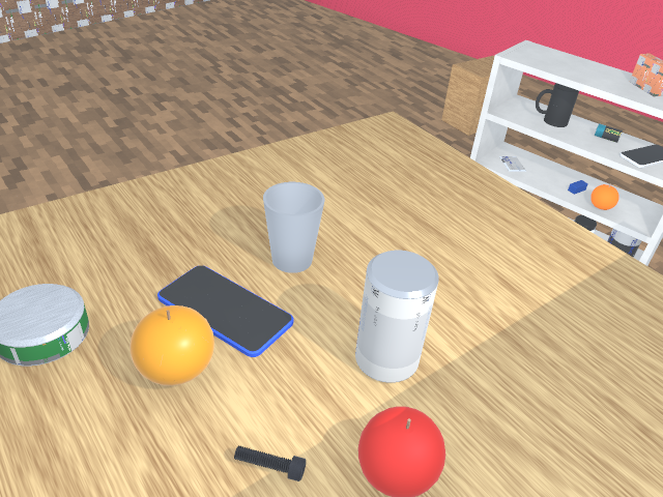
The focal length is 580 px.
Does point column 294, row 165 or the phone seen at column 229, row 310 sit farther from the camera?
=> Point column 294, row 165
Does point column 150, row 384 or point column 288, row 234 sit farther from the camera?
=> Point column 288, row 234
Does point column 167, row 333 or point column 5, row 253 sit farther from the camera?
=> Point column 5, row 253
